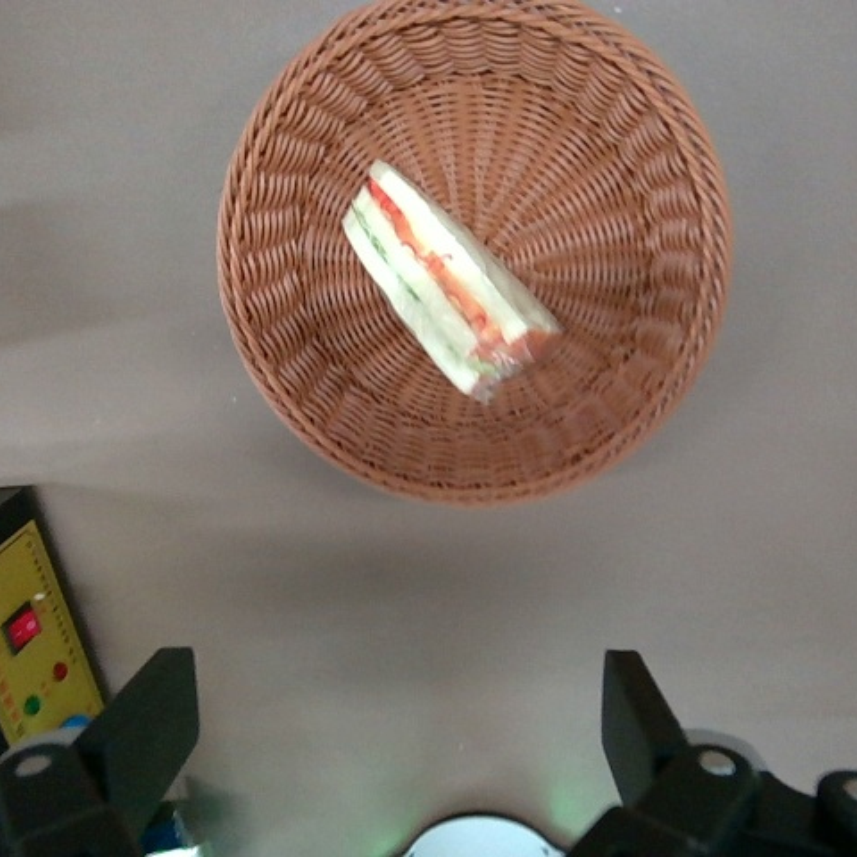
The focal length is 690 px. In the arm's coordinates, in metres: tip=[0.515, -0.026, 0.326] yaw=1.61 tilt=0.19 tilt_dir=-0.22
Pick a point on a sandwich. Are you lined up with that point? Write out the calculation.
Sandwich: at (443, 286)
Spot straight below the gripper: (459, 348)
Error right in the image: about -0.003 m
Error up in the image: about 0.056 m
Image right, in the arm's axes = (cos(yaw), sin(yaw)) = (cos(1.61), sin(1.61)) = (-0.039, 0.999)
Image up, in the arm's axes = (-sin(yaw), cos(yaw)) = (-0.999, -0.039)
Move = error right * image right + error up * image up = -0.003 * (-0.039, 0.999) + 0.056 * (-0.999, -0.039) = (-0.056, -0.005) m
New position = tip + move = (0.515, -0.026) + (-0.056, -0.005) = (0.459, -0.031) m
Distance to move = sqrt((-0.056)^2 + (-0.005)^2) = 0.056 m
Lined up (within 0.02 m)? 0.056 >= 0.02, so no
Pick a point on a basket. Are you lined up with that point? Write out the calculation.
Basket: at (327, 413)
Spot straight below the gripper: (459, 348)
Error right in the image: about -0.083 m
Error up in the image: about -0.033 m
Image right, in the arm's axes = (cos(yaw), sin(yaw)) = (cos(1.61), sin(1.61)) = (-0.039, 0.999)
Image up, in the arm's axes = (-sin(yaw), cos(yaw)) = (-0.999, -0.039)
Move = error right * image right + error up * image up = -0.083 * (-0.039, 0.999) + (-0.033) * (-0.999, -0.039) = (0.036, -0.082) m
New position = tip + move = (0.515, -0.026) + (0.036, -0.082) = (0.551, -0.108) m
Distance to move = sqrt(0.036^2 + (-0.082)^2) = 0.090 m
Lined up (within 0.02 m)? 0.090 >= 0.02, so no
